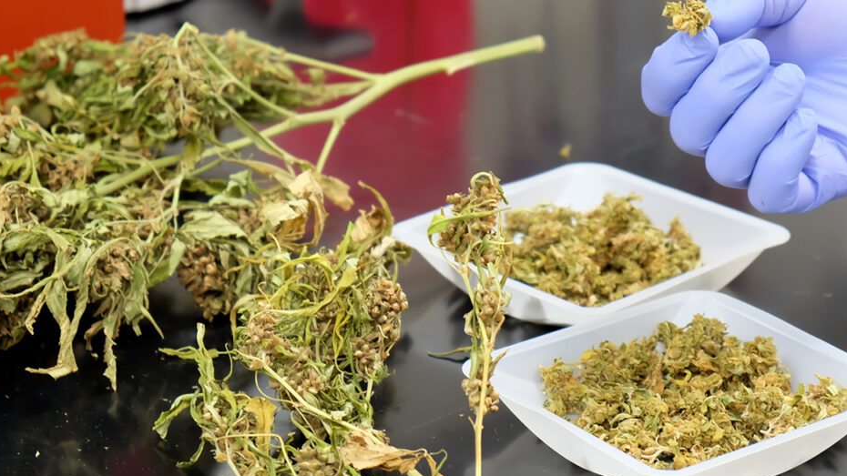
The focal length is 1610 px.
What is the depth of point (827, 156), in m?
0.44
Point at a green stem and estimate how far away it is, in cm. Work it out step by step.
Pixel: (348, 105)
Opposite edges: (95, 190), (541, 36)
Span in pixels = √((541 - 95)² + (190 - 36)²) = 472 px
Actual span ≈ 16.5 cm
Distance from the camera = focal length × actual span / span in pixels = 1610 × 16.5 / 472 = 56.3 cm
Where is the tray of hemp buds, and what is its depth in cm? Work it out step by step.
Pixel: (607, 241)
Opposite edges: (397, 238), (787, 238)
Span in pixels = 787 - 397 = 390 px
Actual span ≈ 11.6 cm
Distance from the camera = focal length × actual span / span in pixels = 1610 × 11.6 / 390 = 47.9 cm
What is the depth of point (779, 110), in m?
0.42
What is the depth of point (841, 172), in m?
0.44
